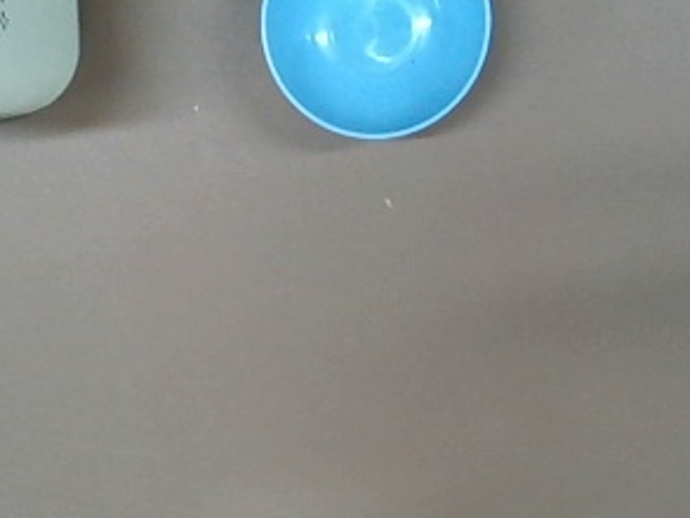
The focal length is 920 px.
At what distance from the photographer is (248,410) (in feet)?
2.068

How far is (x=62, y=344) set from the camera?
0.625 meters

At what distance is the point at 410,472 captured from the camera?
635 millimetres

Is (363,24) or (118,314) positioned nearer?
(363,24)

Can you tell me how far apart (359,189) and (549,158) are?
0.414 ft

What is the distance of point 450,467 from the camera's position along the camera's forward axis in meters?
0.634

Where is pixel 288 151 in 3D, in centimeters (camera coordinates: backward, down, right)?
(-60.2, -7.1, -3.7)

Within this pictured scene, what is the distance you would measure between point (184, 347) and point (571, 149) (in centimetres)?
29.0

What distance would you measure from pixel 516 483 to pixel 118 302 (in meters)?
0.301

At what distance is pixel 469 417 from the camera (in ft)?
2.058

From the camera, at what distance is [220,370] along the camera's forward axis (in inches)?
24.64

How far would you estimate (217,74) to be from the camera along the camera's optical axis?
1.950 feet

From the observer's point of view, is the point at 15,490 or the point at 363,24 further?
the point at 15,490

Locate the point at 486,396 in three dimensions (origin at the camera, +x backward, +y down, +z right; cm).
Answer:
(-62.5, 9.4, 9.6)

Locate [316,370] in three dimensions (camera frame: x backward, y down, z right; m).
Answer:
(-0.624, 0.076, -0.019)

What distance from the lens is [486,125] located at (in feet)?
1.955

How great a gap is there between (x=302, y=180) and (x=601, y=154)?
196mm

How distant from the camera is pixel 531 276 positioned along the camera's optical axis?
2.003 feet

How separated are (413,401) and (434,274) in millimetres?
89

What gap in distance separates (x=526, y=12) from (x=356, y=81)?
0.119 m
